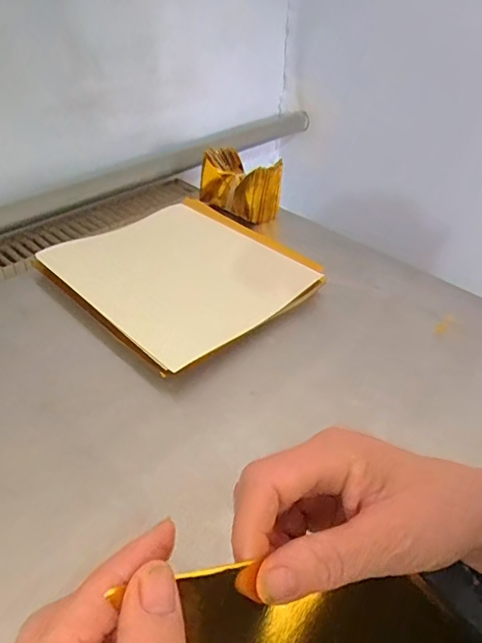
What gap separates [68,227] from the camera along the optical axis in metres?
0.666

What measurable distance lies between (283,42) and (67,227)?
0.489 meters

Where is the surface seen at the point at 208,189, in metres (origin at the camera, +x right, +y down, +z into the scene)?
(-0.045, -0.185, 0.684)

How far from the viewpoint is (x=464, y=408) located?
436mm

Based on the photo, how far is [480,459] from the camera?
40.7 centimetres

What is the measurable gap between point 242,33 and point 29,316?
2.017ft

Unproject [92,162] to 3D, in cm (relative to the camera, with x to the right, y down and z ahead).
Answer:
(-20.8, -22.1, 68.0)

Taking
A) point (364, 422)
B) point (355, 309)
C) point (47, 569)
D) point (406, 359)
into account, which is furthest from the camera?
point (355, 309)

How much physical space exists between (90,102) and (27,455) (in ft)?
1.543

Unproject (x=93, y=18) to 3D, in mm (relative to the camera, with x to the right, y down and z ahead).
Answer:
(-182, -374, 602)

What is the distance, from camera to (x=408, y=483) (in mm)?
220

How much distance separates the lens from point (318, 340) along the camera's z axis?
500 mm

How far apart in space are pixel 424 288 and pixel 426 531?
0.394 meters

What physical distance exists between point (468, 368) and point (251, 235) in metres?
0.289

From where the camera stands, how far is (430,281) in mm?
569

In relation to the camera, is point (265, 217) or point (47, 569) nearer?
point (47, 569)

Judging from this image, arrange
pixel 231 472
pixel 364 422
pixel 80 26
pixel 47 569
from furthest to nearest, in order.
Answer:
1. pixel 80 26
2. pixel 364 422
3. pixel 231 472
4. pixel 47 569

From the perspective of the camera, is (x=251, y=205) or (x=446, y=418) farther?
(x=251, y=205)

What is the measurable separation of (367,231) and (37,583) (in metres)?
0.859

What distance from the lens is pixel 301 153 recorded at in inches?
37.33

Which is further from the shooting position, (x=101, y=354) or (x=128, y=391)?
(x=101, y=354)

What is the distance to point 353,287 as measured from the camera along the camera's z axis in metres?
0.563

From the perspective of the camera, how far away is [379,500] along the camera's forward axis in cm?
21.5
